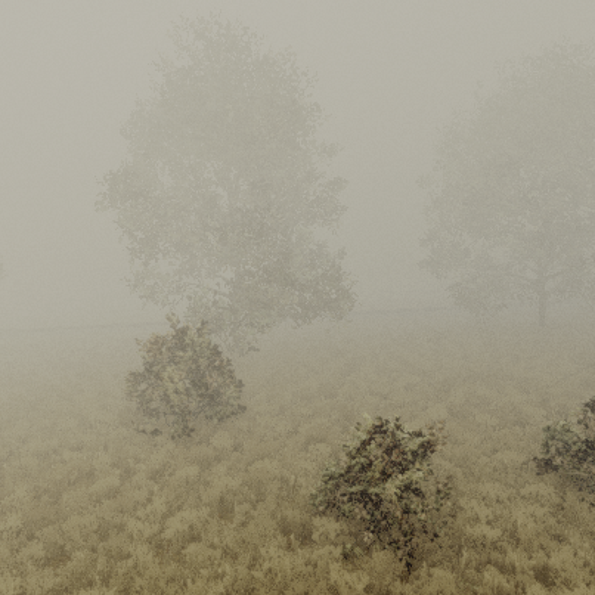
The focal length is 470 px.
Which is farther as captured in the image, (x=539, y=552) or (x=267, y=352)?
(x=267, y=352)

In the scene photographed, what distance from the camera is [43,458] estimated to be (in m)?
12.7

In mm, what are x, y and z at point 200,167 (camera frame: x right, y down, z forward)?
(-5837, -7750, 26799)

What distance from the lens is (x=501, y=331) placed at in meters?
33.8

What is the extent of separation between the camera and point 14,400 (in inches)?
677

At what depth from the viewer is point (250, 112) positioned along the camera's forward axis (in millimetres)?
23349

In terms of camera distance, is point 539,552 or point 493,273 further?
point 493,273

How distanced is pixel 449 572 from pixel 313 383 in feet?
35.4

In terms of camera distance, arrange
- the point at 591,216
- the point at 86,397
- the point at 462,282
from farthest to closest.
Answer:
the point at 462,282 > the point at 591,216 > the point at 86,397

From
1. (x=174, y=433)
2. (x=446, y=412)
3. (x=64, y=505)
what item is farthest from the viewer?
(x=446, y=412)

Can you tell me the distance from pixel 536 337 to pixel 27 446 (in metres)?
27.2

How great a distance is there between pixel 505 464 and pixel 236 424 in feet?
22.5

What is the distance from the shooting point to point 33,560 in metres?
7.94

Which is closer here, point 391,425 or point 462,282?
point 391,425

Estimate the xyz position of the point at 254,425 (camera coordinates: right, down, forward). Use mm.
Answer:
(-1386, 3787, 14621)

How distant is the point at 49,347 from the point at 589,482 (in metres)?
30.5

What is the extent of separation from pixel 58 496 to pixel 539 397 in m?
14.9

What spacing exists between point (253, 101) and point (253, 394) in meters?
14.3

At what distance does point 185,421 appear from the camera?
12.9 metres

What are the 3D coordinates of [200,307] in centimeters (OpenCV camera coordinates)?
(-504, 43, 2364)

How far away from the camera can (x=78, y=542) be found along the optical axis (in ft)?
26.9
